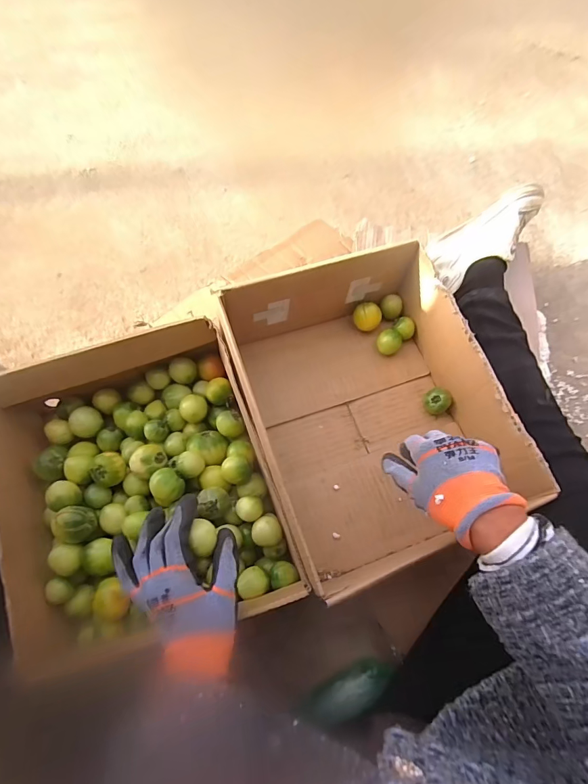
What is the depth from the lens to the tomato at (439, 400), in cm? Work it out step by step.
Edges: (422, 402), (453, 402)
True span across the view ≈ 4.1 cm
Span in the image = 453 - 422 = 31 px
Focal length ≈ 400 px
Distance from the camera = focal length * true span / span in the image = 400 * 4.1 / 31 = 52.9 cm
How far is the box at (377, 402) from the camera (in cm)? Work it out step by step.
Edges: (292, 270), (431, 555)
True span across the view ≈ 40.0 cm
Span in the image = sqrt((431 - 292)^2 + (555 - 270)^2) = 317 px
Distance from the camera = focal length * true span / span in the image = 400 * 40.0 / 317 = 50.5 cm
